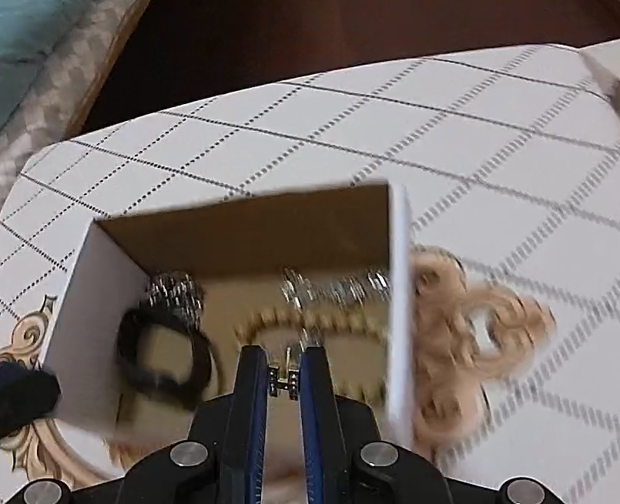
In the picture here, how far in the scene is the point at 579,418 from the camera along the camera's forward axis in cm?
19.5

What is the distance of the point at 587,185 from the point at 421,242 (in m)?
0.115

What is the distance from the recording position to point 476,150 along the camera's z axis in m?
0.297

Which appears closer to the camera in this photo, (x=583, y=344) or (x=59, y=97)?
(x=583, y=344)

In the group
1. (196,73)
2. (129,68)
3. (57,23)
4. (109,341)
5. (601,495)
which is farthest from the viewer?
(129,68)

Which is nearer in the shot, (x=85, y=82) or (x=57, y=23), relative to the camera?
(x=57, y=23)

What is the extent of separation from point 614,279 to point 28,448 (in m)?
0.379

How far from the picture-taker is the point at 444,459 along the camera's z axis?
205mm

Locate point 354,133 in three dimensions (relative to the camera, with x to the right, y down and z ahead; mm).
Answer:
(33, -85, 334)

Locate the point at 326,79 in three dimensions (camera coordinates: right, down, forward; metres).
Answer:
(0.015, -0.142, 0.377)

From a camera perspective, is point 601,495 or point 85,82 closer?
point 601,495

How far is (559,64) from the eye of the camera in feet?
1.046

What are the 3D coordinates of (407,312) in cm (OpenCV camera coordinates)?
(3.7, 2.3, 17.8)

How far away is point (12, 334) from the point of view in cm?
32.2

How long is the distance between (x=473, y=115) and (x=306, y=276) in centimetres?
16.6

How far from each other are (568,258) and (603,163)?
79 mm

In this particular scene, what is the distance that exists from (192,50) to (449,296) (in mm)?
1340

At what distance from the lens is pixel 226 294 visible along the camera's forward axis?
0.942ft

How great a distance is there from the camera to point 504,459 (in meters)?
0.197

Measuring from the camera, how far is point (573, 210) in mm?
254

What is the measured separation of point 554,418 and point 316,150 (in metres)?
0.235

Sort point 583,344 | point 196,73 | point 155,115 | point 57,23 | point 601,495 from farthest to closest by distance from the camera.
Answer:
point 196,73 → point 57,23 → point 155,115 → point 583,344 → point 601,495

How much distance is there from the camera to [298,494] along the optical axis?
21.4 centimetres
